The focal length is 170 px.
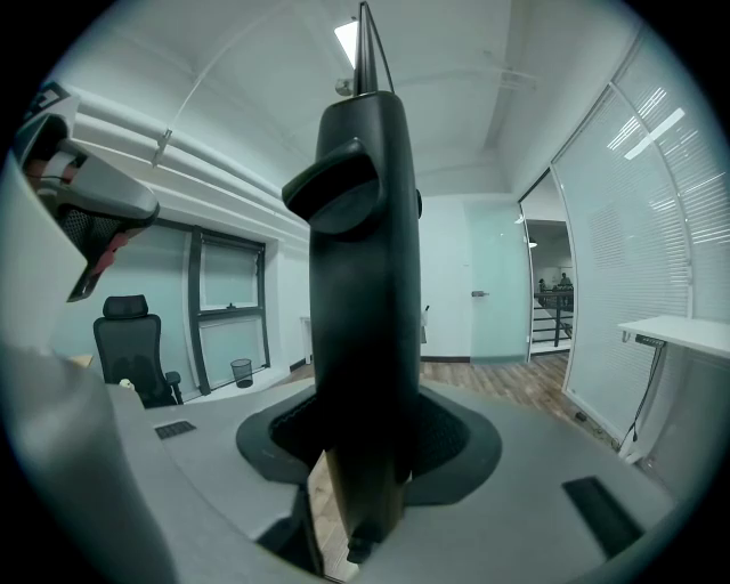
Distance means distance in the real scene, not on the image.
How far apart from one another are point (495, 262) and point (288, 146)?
3.322 meters

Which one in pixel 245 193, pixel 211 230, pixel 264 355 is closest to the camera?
pixel 245 193

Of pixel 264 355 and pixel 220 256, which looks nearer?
pixel 220 256

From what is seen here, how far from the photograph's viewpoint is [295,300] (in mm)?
2366

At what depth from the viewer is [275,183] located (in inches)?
72.68

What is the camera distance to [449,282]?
2.263 metres

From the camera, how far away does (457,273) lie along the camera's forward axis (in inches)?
87.38

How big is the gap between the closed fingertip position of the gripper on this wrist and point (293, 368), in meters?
2.555

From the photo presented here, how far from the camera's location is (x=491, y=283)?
80.88 inches

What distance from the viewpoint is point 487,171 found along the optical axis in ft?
6.885

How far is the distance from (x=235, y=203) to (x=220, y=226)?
28.1cm

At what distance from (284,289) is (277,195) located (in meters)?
1.143

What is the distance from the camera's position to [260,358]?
205.2 centimetres

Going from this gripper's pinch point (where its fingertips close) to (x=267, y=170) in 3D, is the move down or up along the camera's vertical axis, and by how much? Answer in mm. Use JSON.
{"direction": "up", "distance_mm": 1566}

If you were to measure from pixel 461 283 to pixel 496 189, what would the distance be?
1.616m

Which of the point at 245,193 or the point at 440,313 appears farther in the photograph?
the point at 440,313

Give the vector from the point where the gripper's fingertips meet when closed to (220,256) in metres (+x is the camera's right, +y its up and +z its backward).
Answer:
(-1.632, 0.464, -1.471)

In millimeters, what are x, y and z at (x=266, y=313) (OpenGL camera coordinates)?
(-1315, -271, -2070)

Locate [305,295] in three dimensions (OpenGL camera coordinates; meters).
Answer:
(-0.943, -0.054, -2.561)

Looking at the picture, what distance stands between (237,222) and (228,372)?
1.685 m

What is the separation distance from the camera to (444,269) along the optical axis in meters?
2.285

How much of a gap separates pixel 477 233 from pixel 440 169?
1270 millimetres

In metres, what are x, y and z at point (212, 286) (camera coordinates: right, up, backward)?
(-1.663, 0.061, -1.500)

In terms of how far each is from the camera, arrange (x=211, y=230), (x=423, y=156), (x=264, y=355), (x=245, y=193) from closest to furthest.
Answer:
(x=245, y=193)
(x=211, y=230)
(x=264, y=355)
(x=423, y=156)

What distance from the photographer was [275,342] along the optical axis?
2.034m

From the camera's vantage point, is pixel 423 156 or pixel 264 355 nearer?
pixel 264 355

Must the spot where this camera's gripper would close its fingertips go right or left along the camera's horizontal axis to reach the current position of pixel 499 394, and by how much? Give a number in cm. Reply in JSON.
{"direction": "right", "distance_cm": 134.8}
